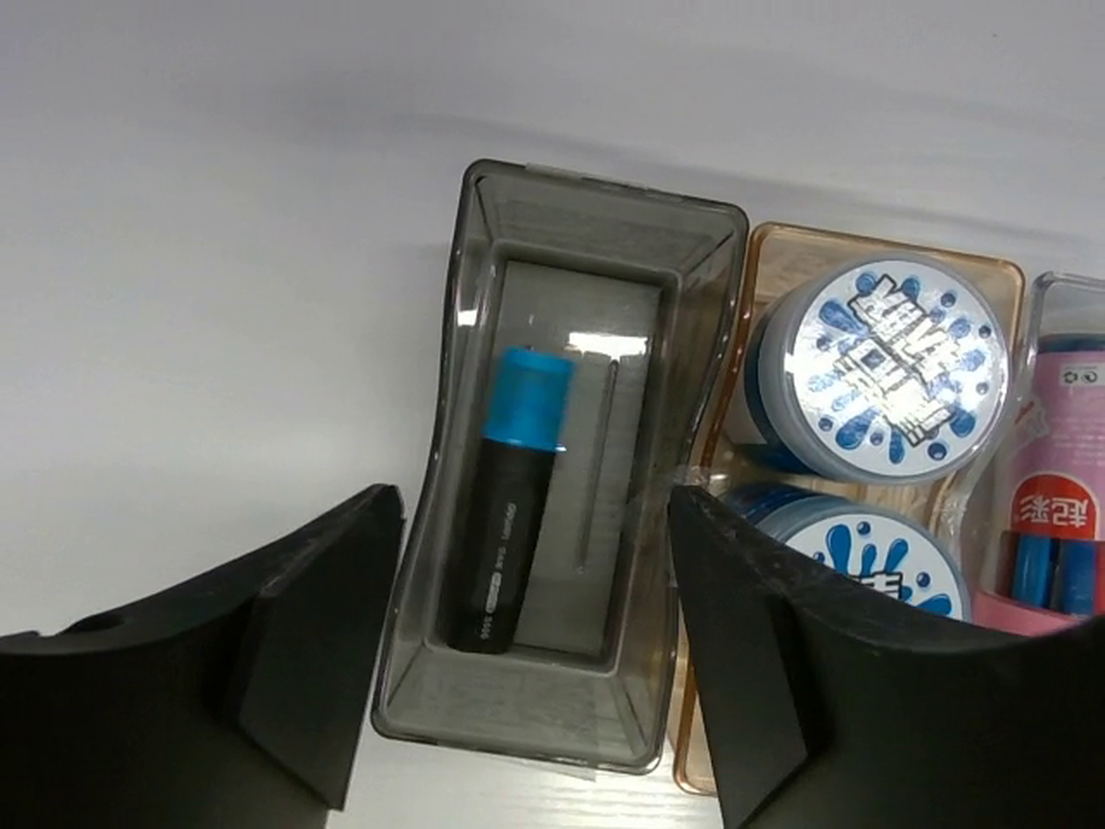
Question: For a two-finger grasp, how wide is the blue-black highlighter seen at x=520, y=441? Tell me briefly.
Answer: Close to 2.4 centimeters.

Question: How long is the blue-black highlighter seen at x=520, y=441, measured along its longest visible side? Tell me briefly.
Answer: around 10.4 centimeters

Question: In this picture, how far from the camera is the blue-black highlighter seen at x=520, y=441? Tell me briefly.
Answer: Its depth is about 22.4 centimeters.

